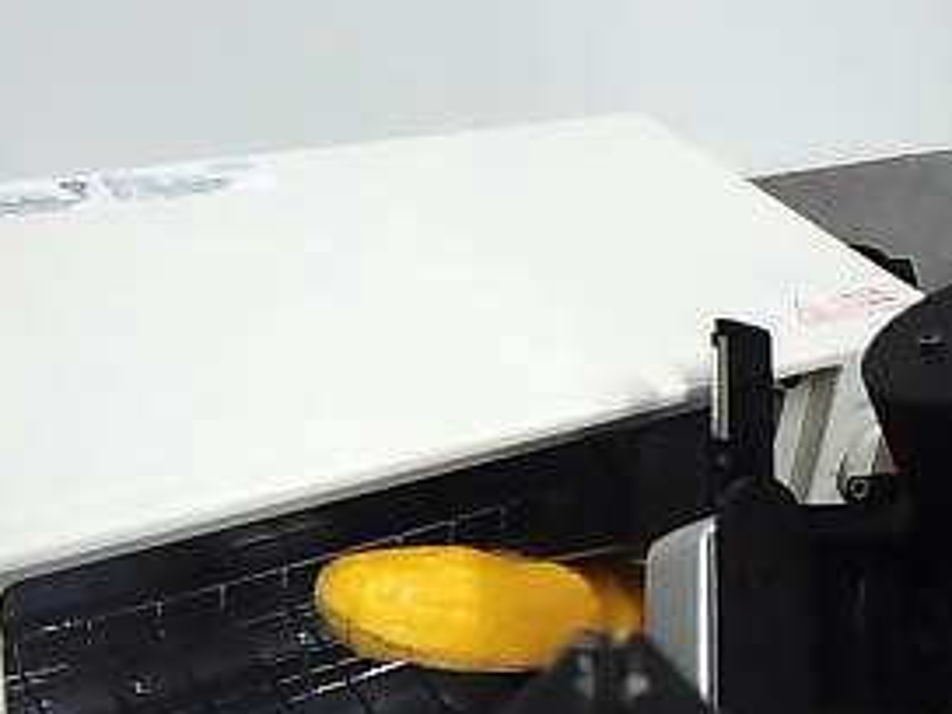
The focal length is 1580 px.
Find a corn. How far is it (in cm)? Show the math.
Pixel: (463, 607)
Edge pixels: (479, 551), (479, 670)
Size in the image = 670 - 551 = 119 px
True size: about 3.5 cm
Distance = focal length * true size / size in the image = 1580 * 3.5 / 119 = 46.5 cm
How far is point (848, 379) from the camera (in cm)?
53.9
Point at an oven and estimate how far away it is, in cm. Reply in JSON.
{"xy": [309, 313], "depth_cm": 48.8}
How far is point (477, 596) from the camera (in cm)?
46.1
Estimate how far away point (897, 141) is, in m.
1.183
